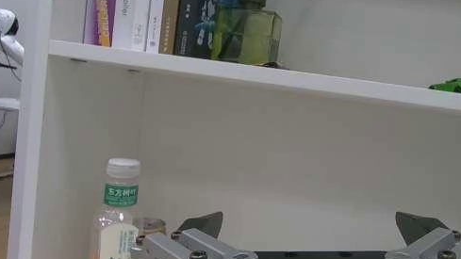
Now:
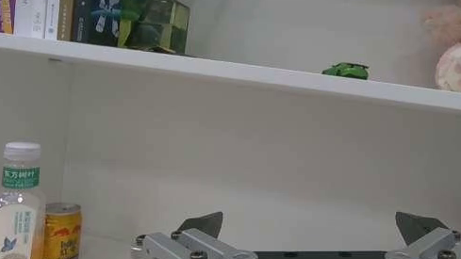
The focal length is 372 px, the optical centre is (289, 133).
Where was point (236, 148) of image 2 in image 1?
[316, 160]
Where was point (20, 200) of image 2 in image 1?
[121, 218]
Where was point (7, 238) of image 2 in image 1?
[112, 258]
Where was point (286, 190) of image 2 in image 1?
[367, 204]
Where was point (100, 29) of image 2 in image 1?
[200, 42]
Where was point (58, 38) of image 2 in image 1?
[160, 51]
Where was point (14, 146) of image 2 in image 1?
[116, 163]
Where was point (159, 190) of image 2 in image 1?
[235, 203]
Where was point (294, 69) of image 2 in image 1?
[378, 80]
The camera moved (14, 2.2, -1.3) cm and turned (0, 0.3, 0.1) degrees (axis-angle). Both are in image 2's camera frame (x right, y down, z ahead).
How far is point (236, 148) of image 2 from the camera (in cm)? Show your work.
Match in image 1: (316, 160)
Lens distortion: small
Without the rotation = (316, 160) rotated by (0, -0.3, -0.1) degrees = (314, 160)
Disparity in x = 314 - 236 = 78 px
Pixels from centre = 314 - 289 = 25 px
Depth = (focal length * move right - pixels from centre * move ahead) / disparity = (372 * 14 - 25 * (-1.3)) / 78 = (5208 - (-32.5)) / 78 = 5240.5 / 78 = 67.2 cm
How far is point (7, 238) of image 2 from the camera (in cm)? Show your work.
Match in image 1: (112, 258)
Lens distortion: small
Without the rotation = (112, 258) rotated by (0, -0.3, -0.1) degrees = (110, 259)
Disparity in x = 110 - 7 = 103 px
Pixels from centre = 110 - 289 = -179 px
Depth = (focal length * move right - pixels from centre * move ahead) / disparity = (372 * 14 - (-179) * (-1.3)) / 103 = (5208 - 232.7) / 103 = 4975.3 / 103 = 48.3 cm
